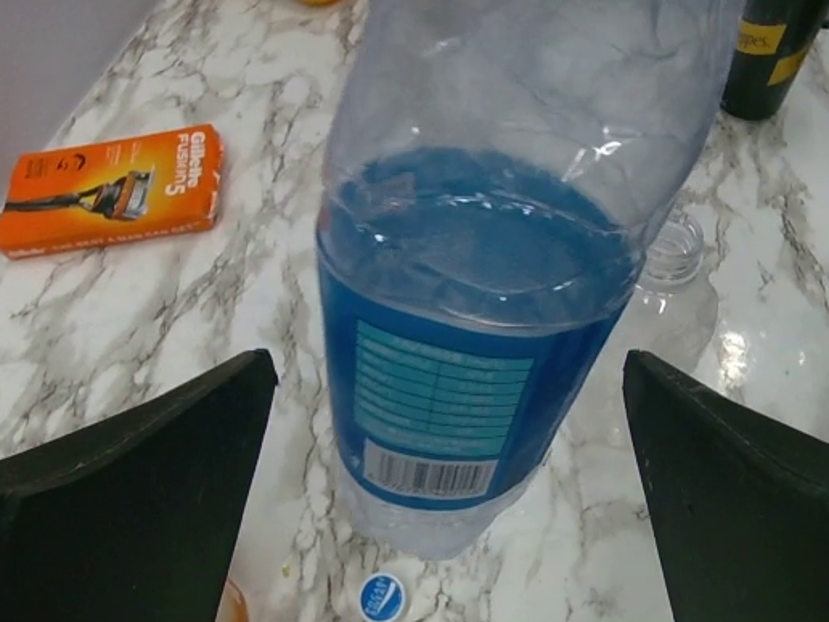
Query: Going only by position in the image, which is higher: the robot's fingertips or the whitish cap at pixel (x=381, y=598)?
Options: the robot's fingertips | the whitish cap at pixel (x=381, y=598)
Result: the robot's fingertips
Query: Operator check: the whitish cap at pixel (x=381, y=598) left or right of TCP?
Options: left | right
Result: left
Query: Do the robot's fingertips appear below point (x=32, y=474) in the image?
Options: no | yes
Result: no
